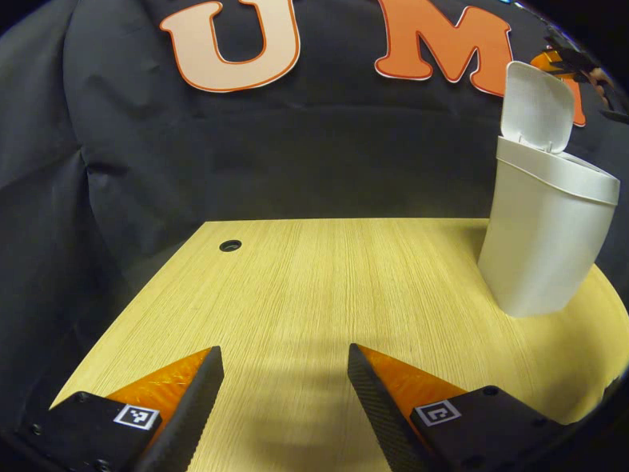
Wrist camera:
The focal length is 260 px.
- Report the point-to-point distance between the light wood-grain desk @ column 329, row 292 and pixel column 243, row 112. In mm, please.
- Close to 394 mm.
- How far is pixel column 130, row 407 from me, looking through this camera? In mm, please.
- The camera is 56 mm from pixel column 130, row 407.
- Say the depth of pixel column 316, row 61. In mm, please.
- The camera is 358 mm from pixel column 316, row 61.
